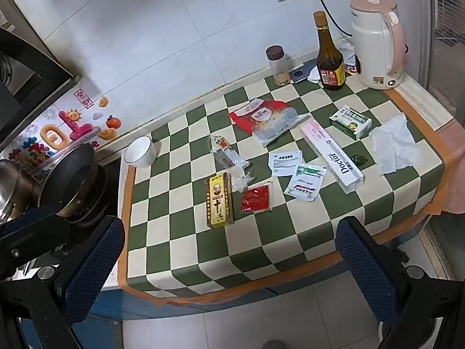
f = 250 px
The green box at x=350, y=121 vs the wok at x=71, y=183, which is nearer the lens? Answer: The closer one is the green box.
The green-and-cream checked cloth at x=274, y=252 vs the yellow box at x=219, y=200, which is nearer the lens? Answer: The closer one is the green-and-cream checked cloth.
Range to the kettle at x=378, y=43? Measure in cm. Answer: It's 50.9 centimetres away.
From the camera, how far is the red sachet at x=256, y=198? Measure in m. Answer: About 0.563 metres.
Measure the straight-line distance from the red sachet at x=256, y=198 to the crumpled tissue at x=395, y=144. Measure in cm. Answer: About 34.8 centimetres.
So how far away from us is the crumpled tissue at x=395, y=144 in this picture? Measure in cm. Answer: I'd estimate 49.5 centimetres.
